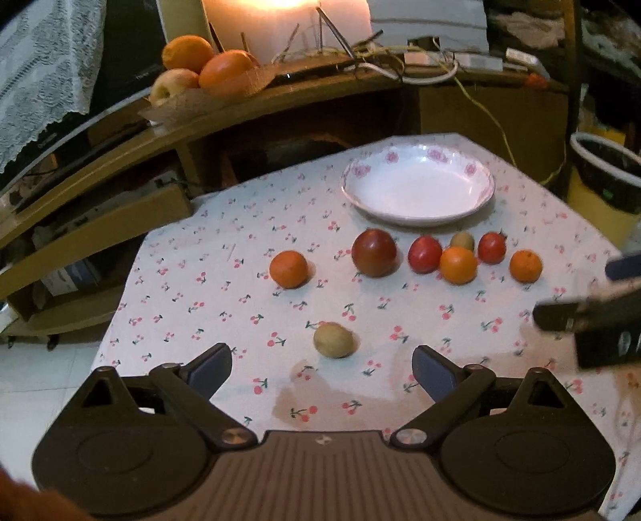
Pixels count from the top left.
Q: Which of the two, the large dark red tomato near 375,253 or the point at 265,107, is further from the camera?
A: point at 265,107
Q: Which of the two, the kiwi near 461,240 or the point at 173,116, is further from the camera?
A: point at 173,116
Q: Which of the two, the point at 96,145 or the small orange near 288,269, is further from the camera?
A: point at 96,145
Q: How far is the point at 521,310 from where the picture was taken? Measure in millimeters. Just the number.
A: 207
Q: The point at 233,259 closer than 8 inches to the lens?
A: No
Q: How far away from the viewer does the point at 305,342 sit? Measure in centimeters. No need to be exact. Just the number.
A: 23
